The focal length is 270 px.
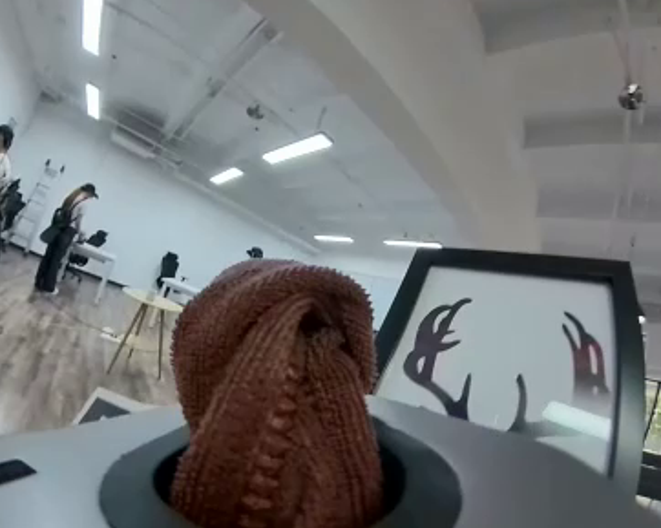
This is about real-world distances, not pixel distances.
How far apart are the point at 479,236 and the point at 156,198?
6524 mm

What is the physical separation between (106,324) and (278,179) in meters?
4.591

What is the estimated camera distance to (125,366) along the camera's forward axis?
7.931 ft

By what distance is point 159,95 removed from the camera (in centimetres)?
376.9

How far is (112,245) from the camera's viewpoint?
513.8 cm

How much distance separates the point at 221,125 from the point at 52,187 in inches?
161.27

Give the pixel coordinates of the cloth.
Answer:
(274, 391)

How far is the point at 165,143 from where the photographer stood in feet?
16.784

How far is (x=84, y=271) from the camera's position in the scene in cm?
481.5

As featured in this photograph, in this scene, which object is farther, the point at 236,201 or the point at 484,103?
the point at 236,201

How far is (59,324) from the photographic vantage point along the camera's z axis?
2.412 metres

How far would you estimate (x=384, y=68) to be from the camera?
42.64 inches

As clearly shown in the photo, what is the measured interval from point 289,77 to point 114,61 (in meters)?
2.949

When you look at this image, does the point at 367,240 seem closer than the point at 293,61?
No

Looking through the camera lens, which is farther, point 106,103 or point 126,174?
point 126,174

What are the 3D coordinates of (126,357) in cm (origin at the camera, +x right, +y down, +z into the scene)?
(-234.9, 113.8, 263.8)

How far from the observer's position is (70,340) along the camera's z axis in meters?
2.226

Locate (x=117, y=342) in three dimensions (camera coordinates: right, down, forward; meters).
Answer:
(-2.707, 1.062, 2.878)
